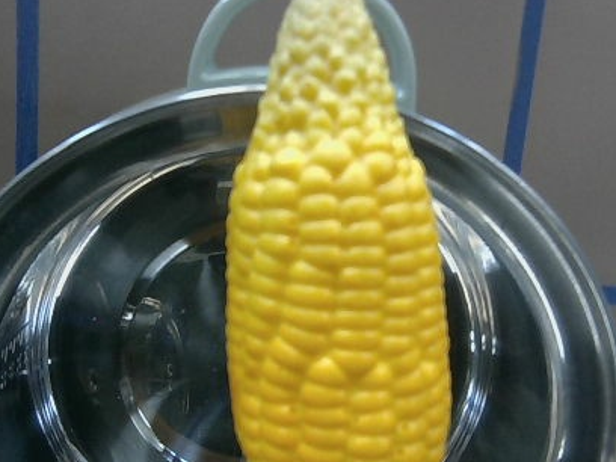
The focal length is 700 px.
the point at (156,351) depth value ... 32 cm
the point at (557,123) depth value ... 36 cm
the point at (213,343) depth value ... 33 cm
the point at (556,360) depth value ... 25 cm
the point at (85,41) depth value ... 33 cm
the point at (381,71) depth value ... 13 cm
